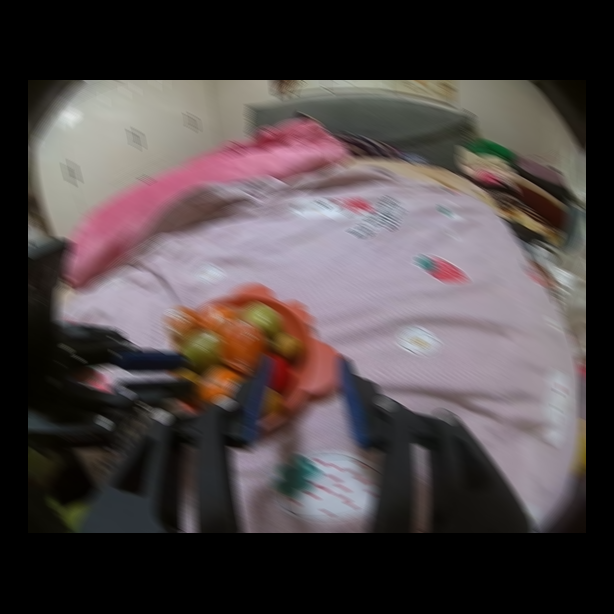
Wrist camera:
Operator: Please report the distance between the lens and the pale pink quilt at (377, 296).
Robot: Roughly 22 centimetres.
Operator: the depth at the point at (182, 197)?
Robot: Roughly 35 centimetres.
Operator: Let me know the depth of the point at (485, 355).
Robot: Roughly 15 centimetres.
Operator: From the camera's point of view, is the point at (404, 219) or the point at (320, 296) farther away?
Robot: The point at (404, 219).
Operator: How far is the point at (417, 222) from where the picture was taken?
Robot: Roughly 36 centimetres.
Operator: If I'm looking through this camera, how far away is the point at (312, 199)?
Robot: Roughly 45 centimetres.
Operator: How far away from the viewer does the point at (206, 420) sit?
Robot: Roughly 6 centimetres.
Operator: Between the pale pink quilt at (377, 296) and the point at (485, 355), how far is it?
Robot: Roughly 14 centimetres.
